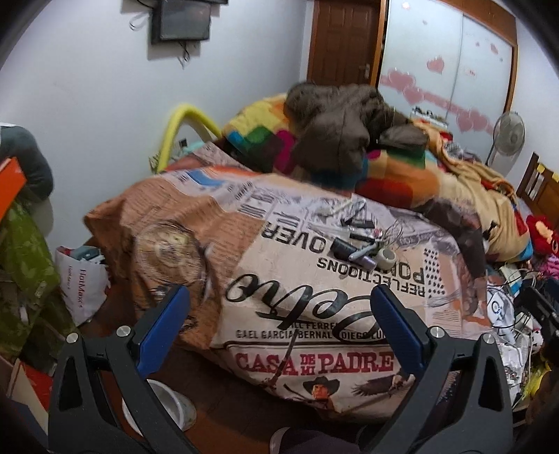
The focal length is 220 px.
Question: In this picture, how far from the camera is pixel [150, 340]?
Answer: ~6.9 centimetres

Question: how far away is pixel [245, 65] from the camera in this shot
Answer: ~141.2 centimetres

Question: What is the distance between pixel [419, 117] and pixel [328, 301], measured point to point?
Answer: ~183.5 centimetres

